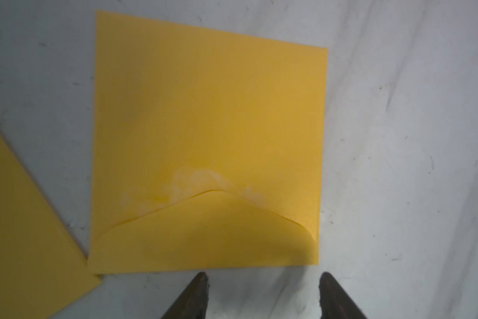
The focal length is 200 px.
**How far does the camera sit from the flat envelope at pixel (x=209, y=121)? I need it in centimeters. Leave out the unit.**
9.7

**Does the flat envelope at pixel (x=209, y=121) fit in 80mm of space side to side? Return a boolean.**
False

